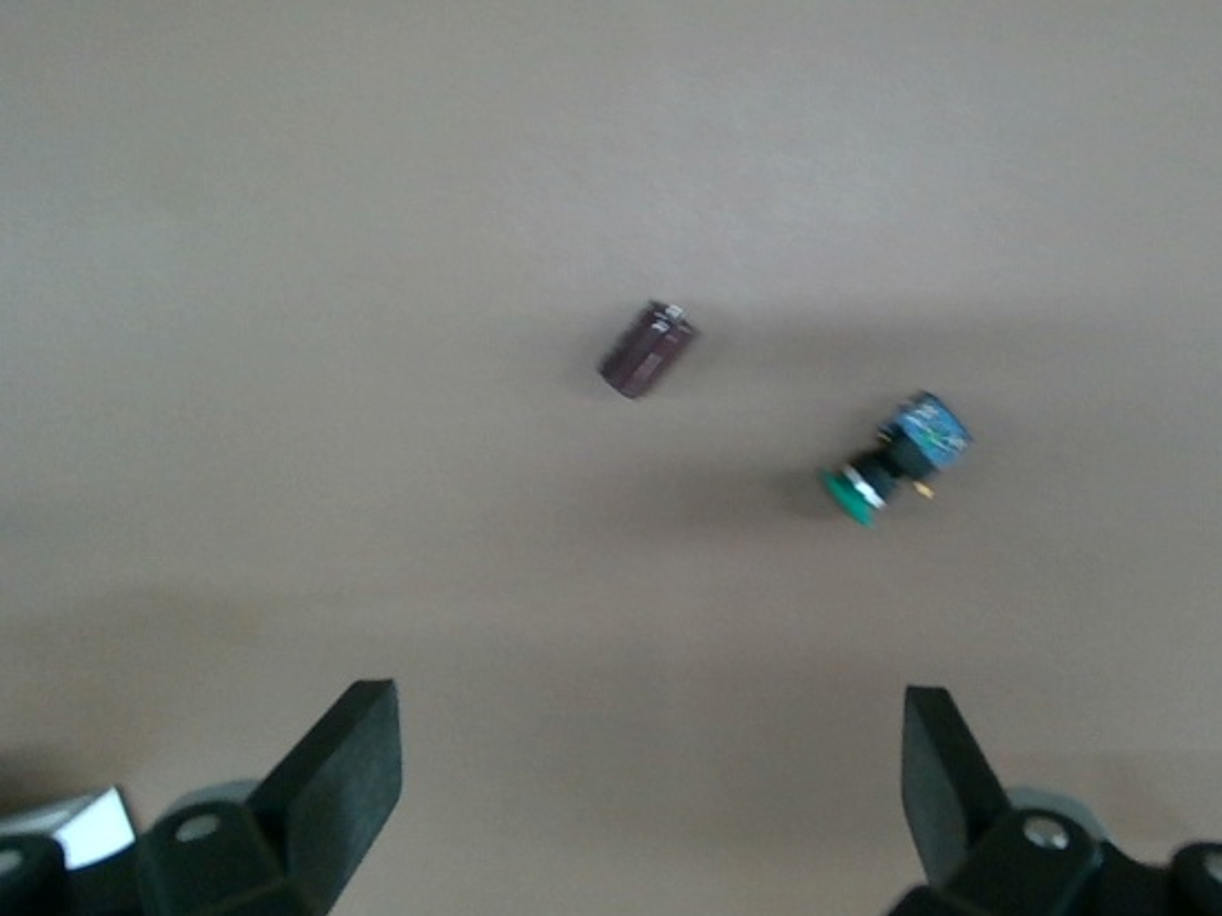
What's the overall length of the dark cylinder at column 648, row 347? In cm, please. Just the number.
Answer: 5.5
Am I right that the dark cylinder at column 648, row 347 is wider than 7 centimeters?
Answer: No
I'd like to know the distance between the green-capped button at column 888, row 466 and the dark cylinder at column 648, row 347. In cm, please. Just the number.
Answer: 14.8
Say the depth of the dark cylinder at column 648, row 347. In cm, please. Just the number.
Answer: 47.0
